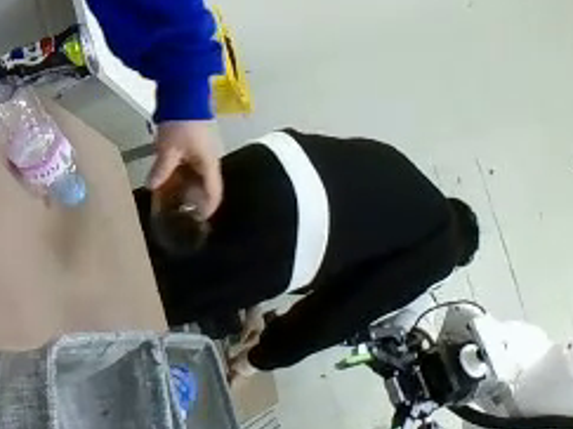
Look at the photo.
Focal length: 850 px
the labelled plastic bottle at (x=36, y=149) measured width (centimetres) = 6.1
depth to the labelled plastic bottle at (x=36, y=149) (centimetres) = 77.9
